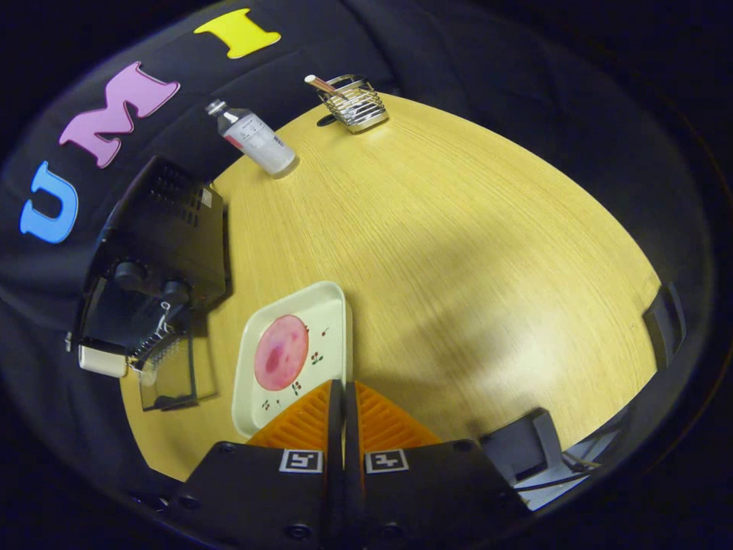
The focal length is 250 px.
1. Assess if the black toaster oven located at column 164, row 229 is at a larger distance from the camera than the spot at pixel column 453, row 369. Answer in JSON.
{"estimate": true}
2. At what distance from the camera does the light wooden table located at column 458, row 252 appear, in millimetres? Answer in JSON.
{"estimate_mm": 214}
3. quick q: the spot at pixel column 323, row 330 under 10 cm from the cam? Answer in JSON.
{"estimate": false}
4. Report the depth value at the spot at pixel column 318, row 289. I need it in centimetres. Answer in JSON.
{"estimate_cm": 20.9}
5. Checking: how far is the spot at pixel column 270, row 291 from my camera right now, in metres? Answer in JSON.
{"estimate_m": 0.286}
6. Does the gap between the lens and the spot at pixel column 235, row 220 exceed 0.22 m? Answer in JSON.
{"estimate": true}
